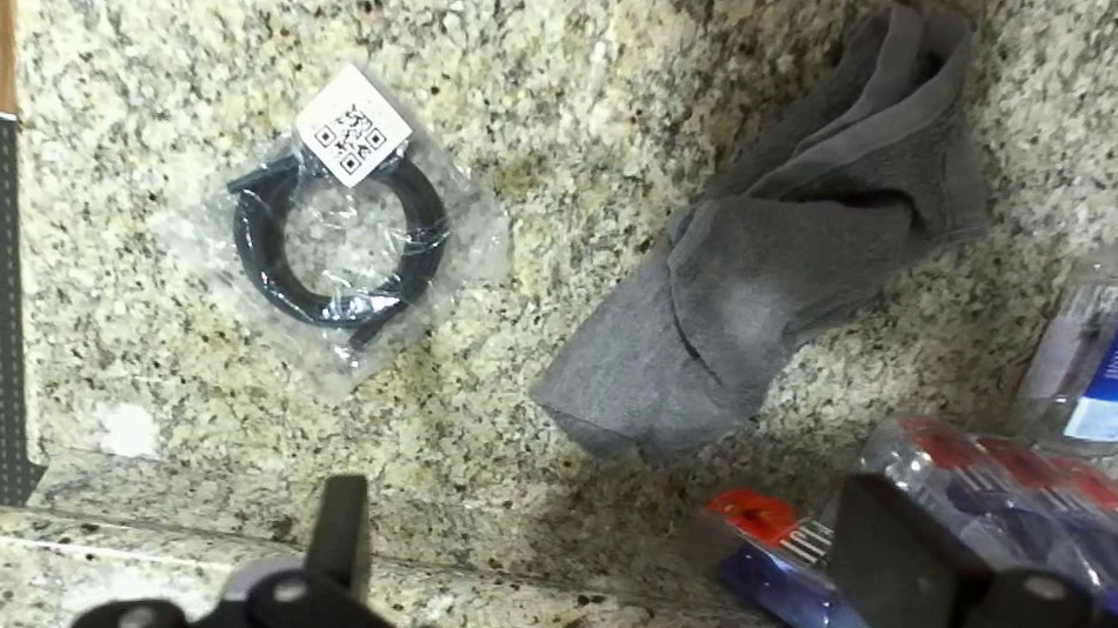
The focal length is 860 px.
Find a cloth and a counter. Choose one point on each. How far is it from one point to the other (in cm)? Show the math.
Cloth: at (724, 307), depth ≈ 51.2 cm
Counter: at (559, 71), depth ≈ 51.7 cm
Gap in the image plane ≈ 17.3 cm
Depth gap = 51.7 − 51.2 = 0.5 cm
Distance = √(gap in the image plane² + depth gap²) = √(17.3² + 0.5²) = 17.3 cm
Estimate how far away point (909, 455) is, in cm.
61.6
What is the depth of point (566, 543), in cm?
67.0
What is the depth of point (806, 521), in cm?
61.2
